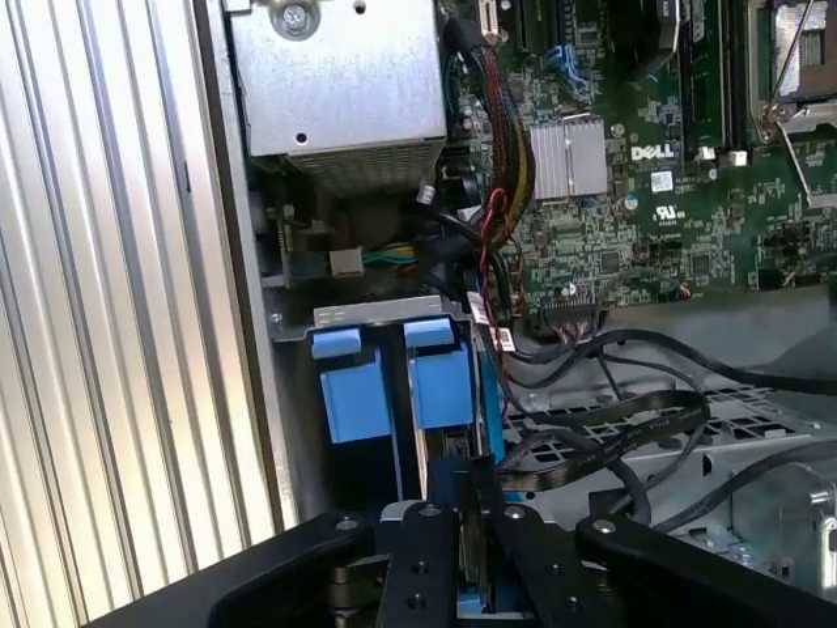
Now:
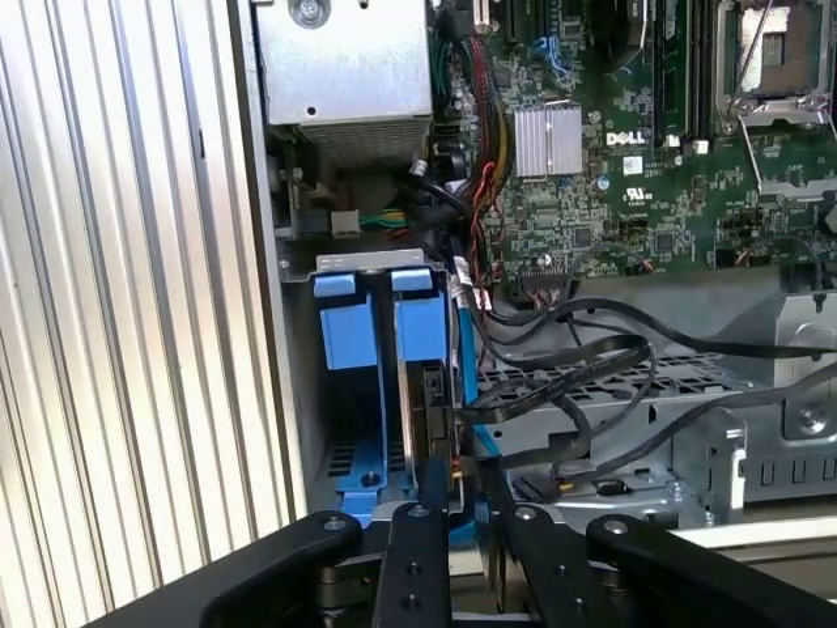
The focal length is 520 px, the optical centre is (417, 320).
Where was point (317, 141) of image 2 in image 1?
[310, 172]
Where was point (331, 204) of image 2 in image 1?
[329, 241]
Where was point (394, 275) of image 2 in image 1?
[407, 328]
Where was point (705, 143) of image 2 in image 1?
[743, 154]
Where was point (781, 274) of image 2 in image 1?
[830, 293]
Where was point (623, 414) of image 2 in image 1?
[673, 466]
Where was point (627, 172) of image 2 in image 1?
[655, 189]
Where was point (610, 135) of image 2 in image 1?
[635, 149]
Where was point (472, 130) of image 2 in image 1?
[484, 150]
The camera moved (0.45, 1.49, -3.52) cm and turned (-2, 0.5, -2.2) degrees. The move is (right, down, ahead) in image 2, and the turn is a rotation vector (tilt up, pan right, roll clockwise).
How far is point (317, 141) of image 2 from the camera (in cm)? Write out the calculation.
Same point in image 1: (310, 172)
Lens distortion: small
Corrected for the turn = (310, 172) rotated by (2, -0.5, 2.2) degrees = (310, 148)
Parallax in x = 310 − 317 = -7 px, too small to triangulate
Depth ≈ 23.2 cm
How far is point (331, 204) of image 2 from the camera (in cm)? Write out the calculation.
Same point in image 1: (329, 241)
Lens distortion: small
Corrected for the turn = (329, 241) rotated by (2, -0.5, 2.2) degrees = (327, 219)
Parallax in y = 219 − 204 = 15 px
Pixels from centre = 219 − 320 = -101 px
Depth = (focal length × move down − pixels from centre × move ahead) ÷ parallax = (520 × 1.49 − (-101) × (-3.52)) ÷ 15 = (774.8 − 355.52) ÷ 15 = 419.28 ÷ 15 = 28.0 cm
